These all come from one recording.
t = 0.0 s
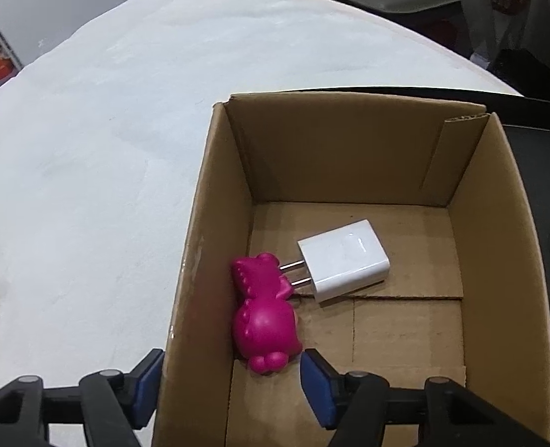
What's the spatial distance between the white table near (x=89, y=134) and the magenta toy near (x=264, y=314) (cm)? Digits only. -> 29
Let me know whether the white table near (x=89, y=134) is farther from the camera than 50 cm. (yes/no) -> no
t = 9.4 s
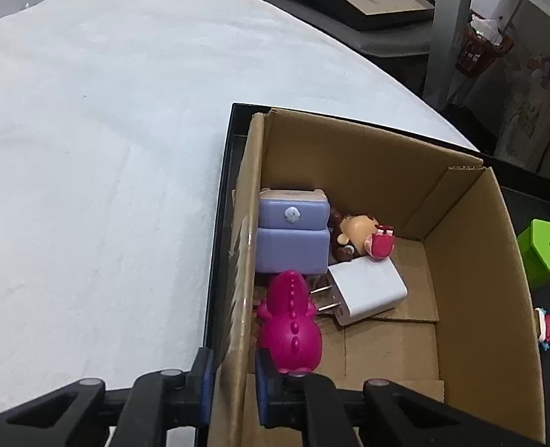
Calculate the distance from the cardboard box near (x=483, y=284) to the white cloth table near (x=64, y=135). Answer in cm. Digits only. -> 33
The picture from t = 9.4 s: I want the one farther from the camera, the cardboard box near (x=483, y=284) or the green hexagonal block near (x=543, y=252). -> green hexagonal block
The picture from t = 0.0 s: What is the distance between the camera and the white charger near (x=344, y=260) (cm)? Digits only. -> 20
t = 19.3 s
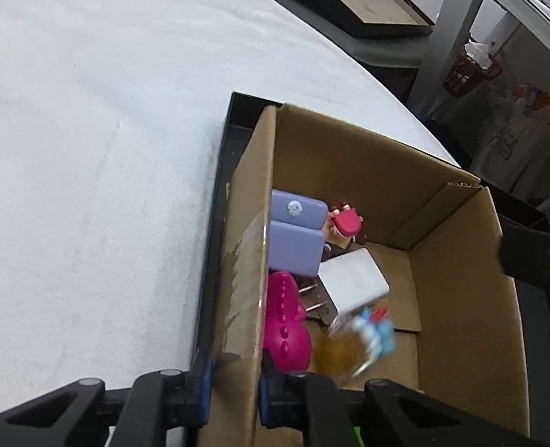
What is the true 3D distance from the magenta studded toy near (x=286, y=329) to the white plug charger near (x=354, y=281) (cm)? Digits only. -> 6
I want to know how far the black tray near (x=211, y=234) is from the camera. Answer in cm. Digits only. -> 21
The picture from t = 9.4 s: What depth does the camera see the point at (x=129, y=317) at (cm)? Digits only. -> 20
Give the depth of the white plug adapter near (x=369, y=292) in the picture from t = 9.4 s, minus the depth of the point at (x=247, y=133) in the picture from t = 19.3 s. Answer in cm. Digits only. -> -8
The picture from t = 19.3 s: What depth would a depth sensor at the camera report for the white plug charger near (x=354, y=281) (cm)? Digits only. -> 22
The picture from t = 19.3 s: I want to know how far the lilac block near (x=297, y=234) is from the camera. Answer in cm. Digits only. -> 20
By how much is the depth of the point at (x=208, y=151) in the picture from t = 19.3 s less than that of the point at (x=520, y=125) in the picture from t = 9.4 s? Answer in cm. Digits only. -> 30
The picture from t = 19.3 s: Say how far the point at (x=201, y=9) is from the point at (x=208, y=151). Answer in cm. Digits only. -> 25
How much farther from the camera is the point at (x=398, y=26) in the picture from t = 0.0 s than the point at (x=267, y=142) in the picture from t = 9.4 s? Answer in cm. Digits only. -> 16
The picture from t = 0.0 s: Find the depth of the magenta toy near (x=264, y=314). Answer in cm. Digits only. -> 18
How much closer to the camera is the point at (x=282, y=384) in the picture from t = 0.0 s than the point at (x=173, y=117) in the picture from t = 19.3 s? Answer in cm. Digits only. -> 9
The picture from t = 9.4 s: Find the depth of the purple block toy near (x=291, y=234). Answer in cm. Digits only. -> 20
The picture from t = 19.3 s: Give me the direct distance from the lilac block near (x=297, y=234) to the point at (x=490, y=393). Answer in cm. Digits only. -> 14
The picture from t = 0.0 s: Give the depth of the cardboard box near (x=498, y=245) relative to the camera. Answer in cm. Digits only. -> 16
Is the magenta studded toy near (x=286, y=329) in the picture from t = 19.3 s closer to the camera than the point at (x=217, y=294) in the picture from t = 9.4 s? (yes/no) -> yes
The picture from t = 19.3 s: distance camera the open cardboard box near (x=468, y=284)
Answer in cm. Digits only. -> 21
